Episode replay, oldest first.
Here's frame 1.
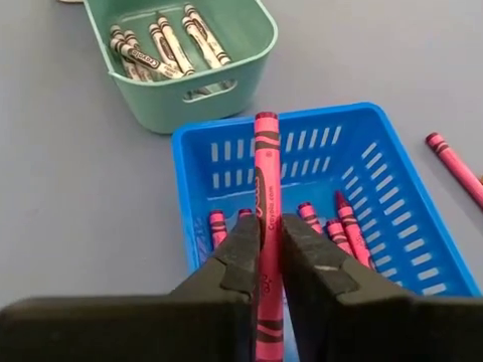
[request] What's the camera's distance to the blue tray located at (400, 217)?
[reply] about 7 in
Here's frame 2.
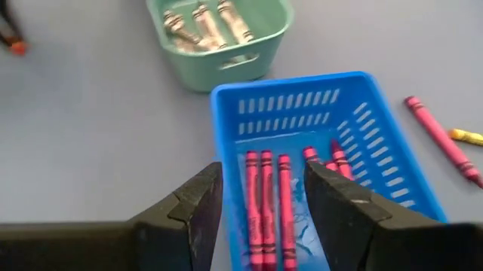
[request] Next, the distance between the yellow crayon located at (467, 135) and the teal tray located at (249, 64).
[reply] about 8 in
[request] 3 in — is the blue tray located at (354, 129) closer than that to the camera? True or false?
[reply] false
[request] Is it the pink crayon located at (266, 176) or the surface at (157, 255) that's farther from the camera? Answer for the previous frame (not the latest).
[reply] the surface at (157, 255)
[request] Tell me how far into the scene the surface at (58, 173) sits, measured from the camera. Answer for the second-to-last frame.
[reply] about 8 in
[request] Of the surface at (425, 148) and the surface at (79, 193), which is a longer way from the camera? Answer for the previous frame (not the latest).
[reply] the surface at (425, 148)
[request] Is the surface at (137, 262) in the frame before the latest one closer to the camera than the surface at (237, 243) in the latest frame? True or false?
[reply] false
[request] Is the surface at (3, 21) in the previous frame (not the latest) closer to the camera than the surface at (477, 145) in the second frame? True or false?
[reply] false
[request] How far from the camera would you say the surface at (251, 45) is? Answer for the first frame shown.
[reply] about 9 in
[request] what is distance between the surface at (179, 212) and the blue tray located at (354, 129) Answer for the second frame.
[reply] about 6 in
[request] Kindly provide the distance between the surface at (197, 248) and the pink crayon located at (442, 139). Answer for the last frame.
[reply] about 9 in
